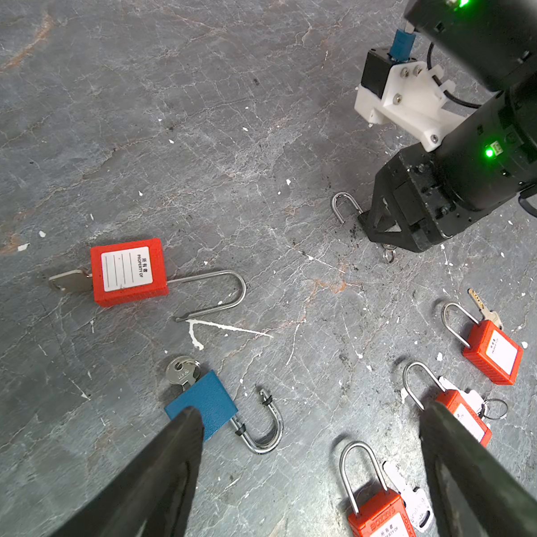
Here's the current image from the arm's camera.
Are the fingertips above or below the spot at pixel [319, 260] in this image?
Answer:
Below.
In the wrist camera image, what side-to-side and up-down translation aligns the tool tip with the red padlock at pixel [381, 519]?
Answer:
1.9 inches right, 6.4 inches down.
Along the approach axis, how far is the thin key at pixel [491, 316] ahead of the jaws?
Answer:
7.8 inches.
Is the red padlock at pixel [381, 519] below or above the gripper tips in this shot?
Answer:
Below.
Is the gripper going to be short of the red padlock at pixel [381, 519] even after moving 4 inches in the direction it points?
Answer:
No.
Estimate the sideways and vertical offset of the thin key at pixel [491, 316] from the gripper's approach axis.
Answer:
7.7 inches right, 4.4 inches down.
